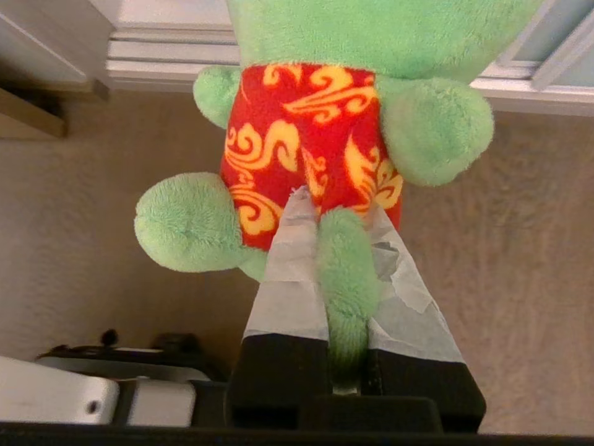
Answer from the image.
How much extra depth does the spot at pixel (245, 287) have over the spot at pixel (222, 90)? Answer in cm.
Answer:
Approximately 65.4 cm.
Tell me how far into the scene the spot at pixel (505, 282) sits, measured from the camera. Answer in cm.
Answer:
Approximately 74.6 cm.
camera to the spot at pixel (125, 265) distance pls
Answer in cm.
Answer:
Approximately 84.3 cm.
